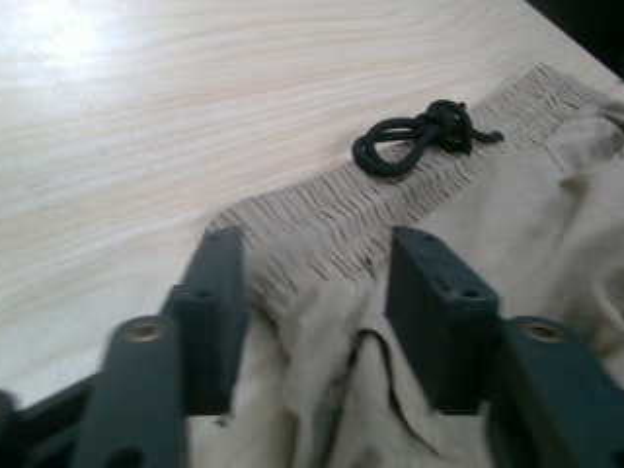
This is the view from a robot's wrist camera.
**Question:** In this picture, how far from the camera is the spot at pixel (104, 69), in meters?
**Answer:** 0.188m.

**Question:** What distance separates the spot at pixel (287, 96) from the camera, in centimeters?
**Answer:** 23.7cm.

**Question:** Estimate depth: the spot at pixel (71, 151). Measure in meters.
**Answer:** 0.157m.

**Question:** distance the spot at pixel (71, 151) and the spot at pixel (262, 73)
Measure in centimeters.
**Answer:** 12.0cm.

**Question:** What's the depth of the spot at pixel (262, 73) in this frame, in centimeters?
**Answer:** 23.8cm.

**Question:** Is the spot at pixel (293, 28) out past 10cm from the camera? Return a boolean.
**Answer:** True

